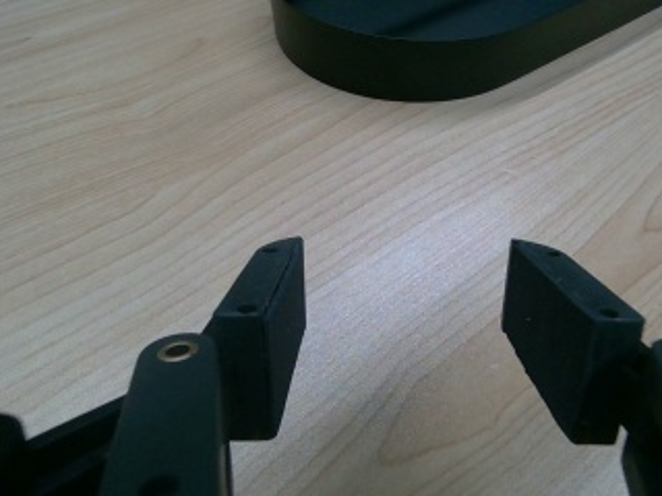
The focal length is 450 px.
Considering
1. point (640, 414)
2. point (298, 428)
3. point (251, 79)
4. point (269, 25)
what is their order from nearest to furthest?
point (640, 414) < point (298, 428) < point (251, 79) < point (269, 25)

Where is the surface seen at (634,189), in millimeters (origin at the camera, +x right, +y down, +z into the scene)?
(122, -24, 171)

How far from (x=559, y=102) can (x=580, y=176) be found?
0.050 metres

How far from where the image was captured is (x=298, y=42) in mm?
217

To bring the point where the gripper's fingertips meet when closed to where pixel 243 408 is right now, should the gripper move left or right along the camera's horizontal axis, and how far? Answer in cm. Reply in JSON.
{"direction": "left", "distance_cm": 3.3}

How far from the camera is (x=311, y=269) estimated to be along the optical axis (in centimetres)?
15.7

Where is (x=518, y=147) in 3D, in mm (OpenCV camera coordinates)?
(81, -43, 188)

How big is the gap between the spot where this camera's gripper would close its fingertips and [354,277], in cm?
4.4

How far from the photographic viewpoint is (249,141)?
7.79 inches

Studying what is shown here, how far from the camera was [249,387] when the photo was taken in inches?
2.94

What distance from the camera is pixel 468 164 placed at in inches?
7.21

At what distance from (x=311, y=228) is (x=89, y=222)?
0.084 metres

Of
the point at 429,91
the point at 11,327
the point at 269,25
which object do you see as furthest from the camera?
the point at 269,25

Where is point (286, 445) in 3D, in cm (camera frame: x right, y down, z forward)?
(-1.2, 5.4, 12.4)

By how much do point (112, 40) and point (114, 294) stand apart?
0.548 feet

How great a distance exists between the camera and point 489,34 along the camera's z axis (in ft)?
0.625

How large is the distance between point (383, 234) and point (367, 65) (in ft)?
0.282

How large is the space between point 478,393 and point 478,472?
2.1cm

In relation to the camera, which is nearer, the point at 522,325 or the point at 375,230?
the point at 522,325

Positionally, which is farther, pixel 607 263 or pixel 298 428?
pixel 607 263

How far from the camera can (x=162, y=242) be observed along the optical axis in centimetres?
16.7

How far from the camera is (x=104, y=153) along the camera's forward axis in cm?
19.7

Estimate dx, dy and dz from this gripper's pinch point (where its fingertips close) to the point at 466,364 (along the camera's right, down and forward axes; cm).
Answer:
(2.3, 2.9, 2.2)

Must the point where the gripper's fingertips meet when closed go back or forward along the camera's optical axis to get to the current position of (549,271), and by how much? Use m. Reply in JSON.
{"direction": "back", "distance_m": 0.030}

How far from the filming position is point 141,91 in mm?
222

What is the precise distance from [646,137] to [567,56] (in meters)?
0.066

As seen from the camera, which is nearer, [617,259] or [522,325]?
[522,325]
